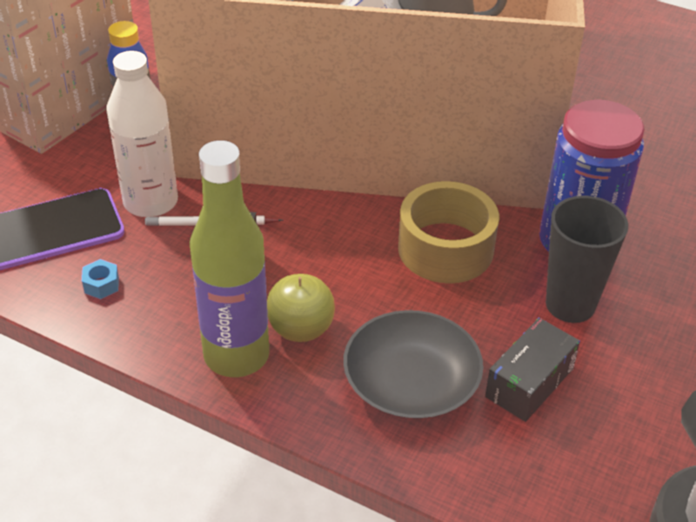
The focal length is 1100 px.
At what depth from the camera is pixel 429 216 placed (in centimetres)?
111.1

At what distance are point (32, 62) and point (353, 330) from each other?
0.43 metres

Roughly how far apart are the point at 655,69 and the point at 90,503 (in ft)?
4.02

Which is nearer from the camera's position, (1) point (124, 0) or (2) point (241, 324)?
(2) point (241, 324)

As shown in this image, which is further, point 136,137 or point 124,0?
point 124,0

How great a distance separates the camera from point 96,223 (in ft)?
3.62

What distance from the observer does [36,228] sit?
109.6 cm

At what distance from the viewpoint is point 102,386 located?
2.13 meters

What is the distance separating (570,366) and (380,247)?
0.23 m

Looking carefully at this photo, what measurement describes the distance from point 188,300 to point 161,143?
15.7 centimetres

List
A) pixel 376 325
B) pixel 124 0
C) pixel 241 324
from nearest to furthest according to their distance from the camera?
pixel 241 324
pixel 376 325
pixel 124 0

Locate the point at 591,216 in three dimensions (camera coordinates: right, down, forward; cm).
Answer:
(22.2, -4.1, 100.1)

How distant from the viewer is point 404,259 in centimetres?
107.7

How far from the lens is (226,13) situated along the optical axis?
3.340ft

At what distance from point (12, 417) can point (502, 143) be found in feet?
4.36

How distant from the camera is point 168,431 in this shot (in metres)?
2.06

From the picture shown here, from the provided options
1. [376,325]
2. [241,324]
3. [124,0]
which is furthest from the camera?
[124,0]

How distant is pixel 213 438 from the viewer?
2.05m

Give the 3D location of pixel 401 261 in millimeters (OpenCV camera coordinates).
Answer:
(53, 0, 1082)

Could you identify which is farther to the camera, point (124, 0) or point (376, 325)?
point (124, 0)

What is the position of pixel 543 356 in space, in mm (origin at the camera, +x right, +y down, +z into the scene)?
(168, 82, 946)

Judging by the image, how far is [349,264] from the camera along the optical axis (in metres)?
1.08

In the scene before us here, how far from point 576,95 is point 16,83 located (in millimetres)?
627
